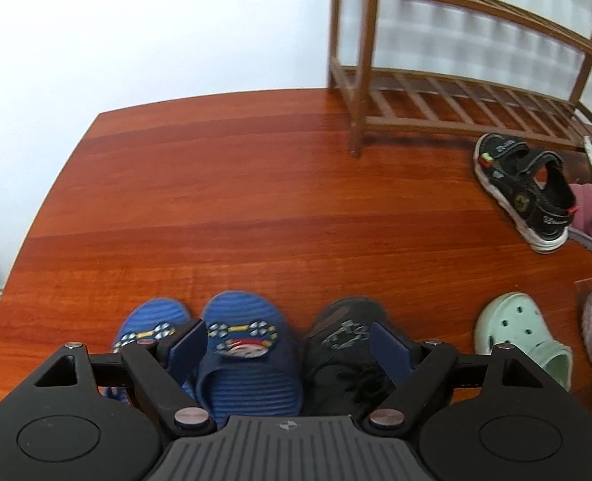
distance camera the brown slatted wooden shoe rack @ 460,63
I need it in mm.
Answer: approximately 568 mm
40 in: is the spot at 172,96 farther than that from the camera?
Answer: no
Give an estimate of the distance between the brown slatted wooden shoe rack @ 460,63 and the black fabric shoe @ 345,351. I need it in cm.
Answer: approximately 64.0 cm
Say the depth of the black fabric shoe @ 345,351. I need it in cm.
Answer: approximately 24.9 cm
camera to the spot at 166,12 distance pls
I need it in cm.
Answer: approximately 45.9 cm
